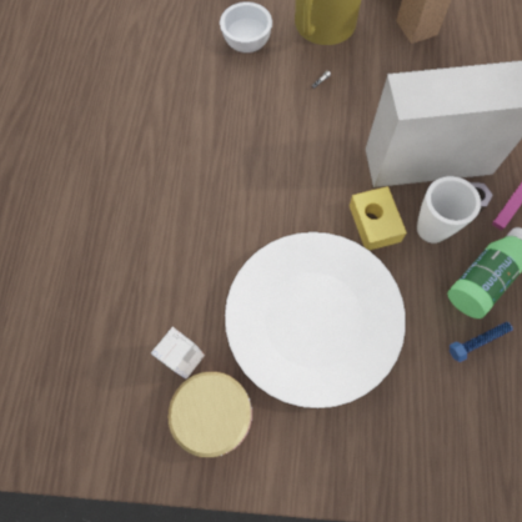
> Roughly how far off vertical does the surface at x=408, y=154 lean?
0°
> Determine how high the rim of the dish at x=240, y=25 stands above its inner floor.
0.02m
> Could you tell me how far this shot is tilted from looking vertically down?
21°
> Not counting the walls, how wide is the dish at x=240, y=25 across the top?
0.06m
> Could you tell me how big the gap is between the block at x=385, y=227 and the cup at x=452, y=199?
0.02m
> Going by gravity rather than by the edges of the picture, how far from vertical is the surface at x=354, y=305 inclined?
88°
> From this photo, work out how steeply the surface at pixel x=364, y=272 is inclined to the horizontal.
28°
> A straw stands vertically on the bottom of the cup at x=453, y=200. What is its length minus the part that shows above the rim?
0.07m
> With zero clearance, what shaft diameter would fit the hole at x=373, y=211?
0.02m
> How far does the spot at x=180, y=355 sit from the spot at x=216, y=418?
0.08m
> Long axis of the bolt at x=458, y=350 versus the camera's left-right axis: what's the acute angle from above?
25°
